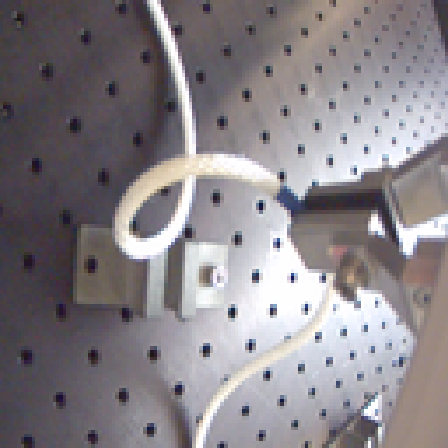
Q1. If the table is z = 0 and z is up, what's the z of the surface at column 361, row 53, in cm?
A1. It's 0 centimetres up.

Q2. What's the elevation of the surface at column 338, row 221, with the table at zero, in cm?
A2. It's 11 centimetres up.

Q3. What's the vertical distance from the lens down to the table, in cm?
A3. The camera is at 18 centimetres.

